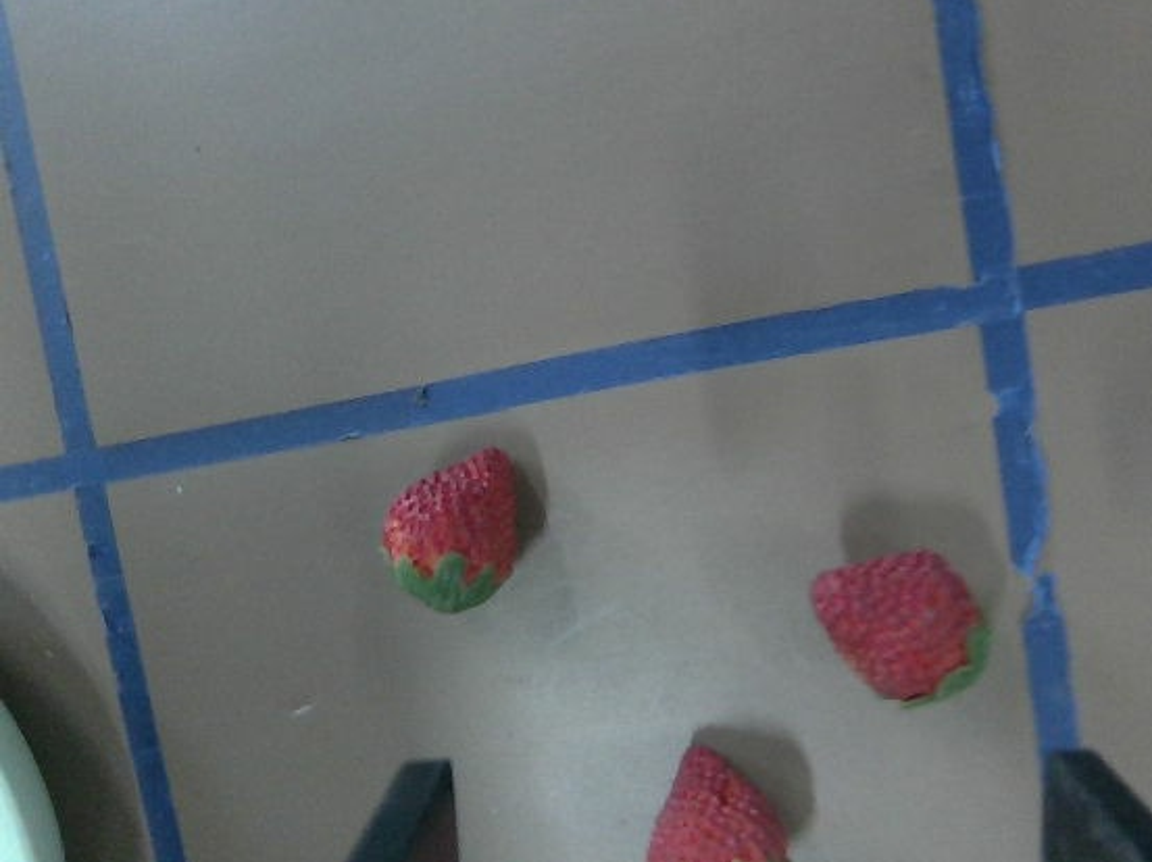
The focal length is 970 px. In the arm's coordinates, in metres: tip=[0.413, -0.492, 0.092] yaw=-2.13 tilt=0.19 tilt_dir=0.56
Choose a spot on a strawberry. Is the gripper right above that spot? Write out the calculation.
Strawberry: pixel (719, 838)
Where the gripper would land: (775, 663)
Offset right in the image: about -0.011 m
Offset up in the image: about -0.034 m
Image right, in the arm's axes = (cos(yaw), sin(yaw)) = (cos(-2.13), sin(-2.13)) = (-0.531, -0.848)
Image up, in the arm's axes = (-sin(yaw), cos(yaw)) = (0.848, -0.531)
Move = offset right * image right + offset up * image up = -0.011 * (-0.531, -0.848) + (-0.034) * (0.848, -0.531) = (-0.023, 0.027) m
Target = tip + move = (0.413, -0.492) + (-0.023, 0.027) = (0.390, -0.465) m
Distance to move = sqrt((-0.023)^2 + 0.027^2) = 0.035 m
Lined up (within 0.02 m)? 0.035 >= 0.02, so no
